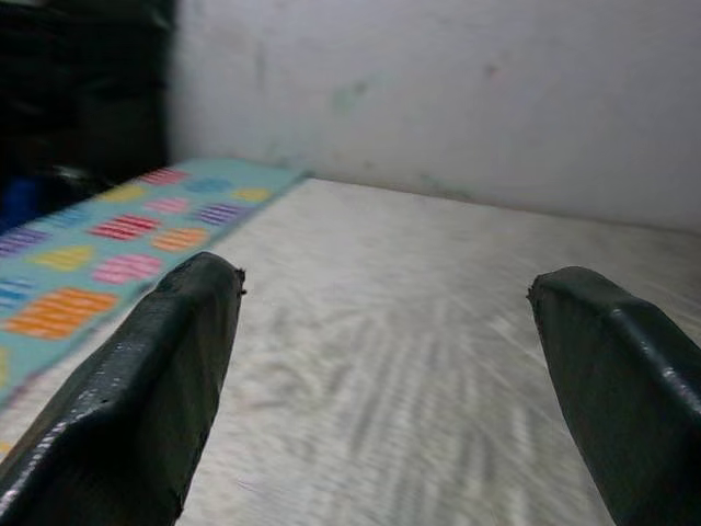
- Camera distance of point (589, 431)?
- 3.3 inches
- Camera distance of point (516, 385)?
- 26.9 inches
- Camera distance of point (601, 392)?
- 3.1 inches
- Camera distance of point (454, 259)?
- 41.0 inches
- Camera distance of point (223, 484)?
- 20.0 inches
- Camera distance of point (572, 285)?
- 3.4 inches
